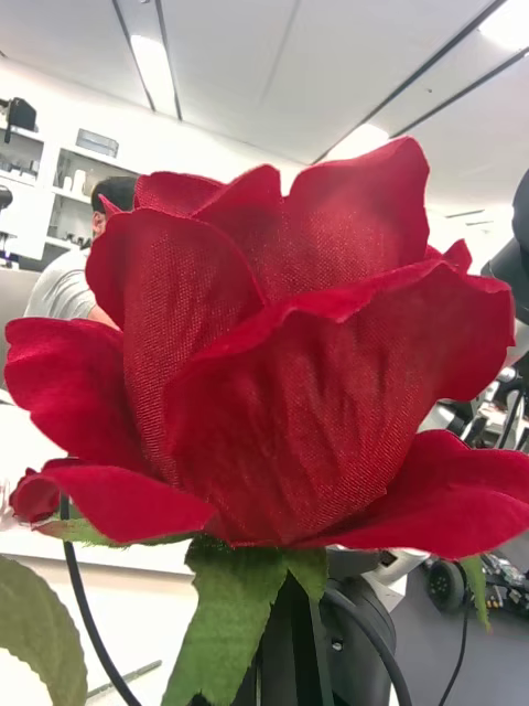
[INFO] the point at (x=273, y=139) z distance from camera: 474cm
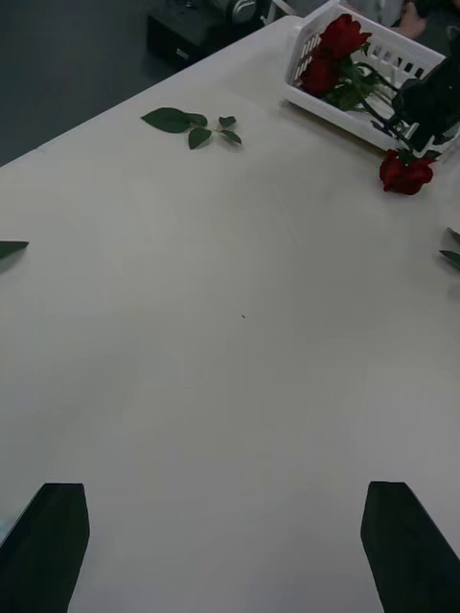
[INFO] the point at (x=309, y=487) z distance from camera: 34cm
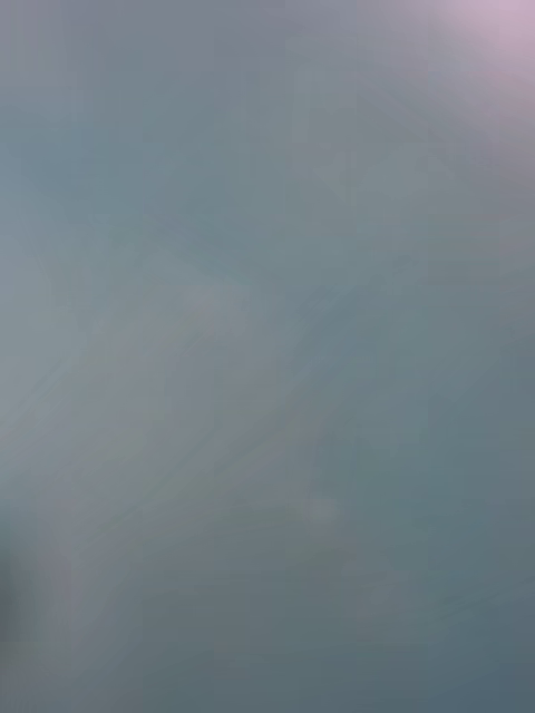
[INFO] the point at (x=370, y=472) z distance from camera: 33cm
